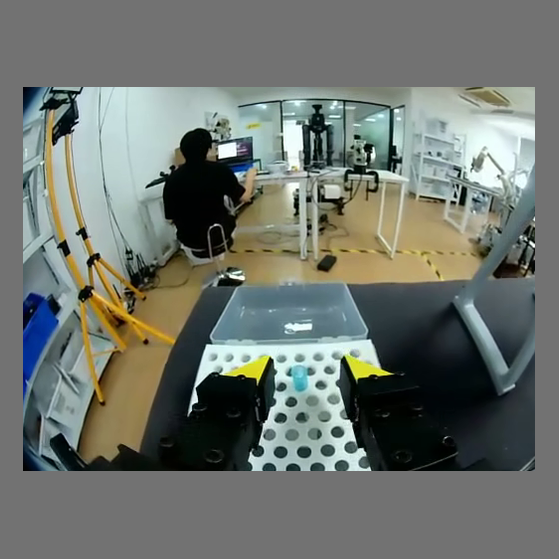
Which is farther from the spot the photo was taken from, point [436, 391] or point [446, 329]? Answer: point [446, 329]
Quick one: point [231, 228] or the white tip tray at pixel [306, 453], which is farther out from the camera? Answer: point [231, 228]
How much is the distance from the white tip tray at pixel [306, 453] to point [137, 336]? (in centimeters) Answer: 159.9
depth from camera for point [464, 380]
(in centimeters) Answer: 14.2
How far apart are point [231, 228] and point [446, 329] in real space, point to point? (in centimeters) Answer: 130.2
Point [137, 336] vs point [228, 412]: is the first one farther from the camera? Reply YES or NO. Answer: YES.
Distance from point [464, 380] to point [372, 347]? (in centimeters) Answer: 14.2
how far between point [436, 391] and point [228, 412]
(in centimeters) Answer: 20.1
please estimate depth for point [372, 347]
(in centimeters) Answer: 14.0
